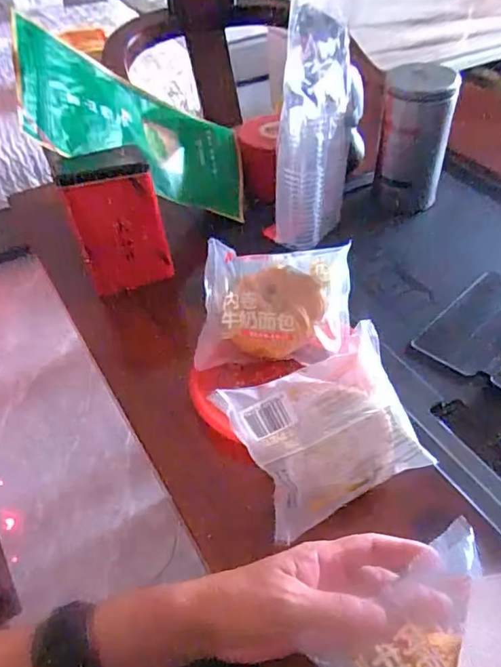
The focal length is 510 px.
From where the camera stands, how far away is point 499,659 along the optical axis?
0.227 meters

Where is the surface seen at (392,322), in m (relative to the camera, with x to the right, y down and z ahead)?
(0.154, -0.007, 0.559)

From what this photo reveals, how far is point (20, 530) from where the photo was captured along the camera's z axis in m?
1.161

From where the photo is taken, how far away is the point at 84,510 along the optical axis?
3.866 ft

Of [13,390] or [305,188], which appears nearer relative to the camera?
[305,188]

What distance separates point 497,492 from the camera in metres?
0.402

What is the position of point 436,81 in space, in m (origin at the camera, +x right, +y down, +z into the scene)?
(0.219, -0.286, 0.649)

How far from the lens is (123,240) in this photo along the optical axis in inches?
22.62

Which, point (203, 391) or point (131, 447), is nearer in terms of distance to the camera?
point (203, 391)

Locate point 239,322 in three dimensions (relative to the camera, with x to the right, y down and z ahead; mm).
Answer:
(-9, -5, 471)

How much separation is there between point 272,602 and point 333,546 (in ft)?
0.186

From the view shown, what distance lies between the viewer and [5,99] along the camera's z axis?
1.950 metres

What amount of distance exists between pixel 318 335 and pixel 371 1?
219.0 cm

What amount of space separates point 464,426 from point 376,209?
380mm

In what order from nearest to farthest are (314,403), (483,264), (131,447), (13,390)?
(314,403) < (483,264) < (131,447) < (13,390)

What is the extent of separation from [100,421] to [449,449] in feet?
3.600

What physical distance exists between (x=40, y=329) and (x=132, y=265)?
1.161m

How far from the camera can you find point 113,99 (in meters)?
0.685

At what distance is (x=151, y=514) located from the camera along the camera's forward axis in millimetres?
1158

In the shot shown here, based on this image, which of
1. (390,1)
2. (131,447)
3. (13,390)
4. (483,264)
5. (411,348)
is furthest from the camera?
(390,1)

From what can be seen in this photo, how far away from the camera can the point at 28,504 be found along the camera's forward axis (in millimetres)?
1217

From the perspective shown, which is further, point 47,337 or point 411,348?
point 47,337

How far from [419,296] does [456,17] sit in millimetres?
2061
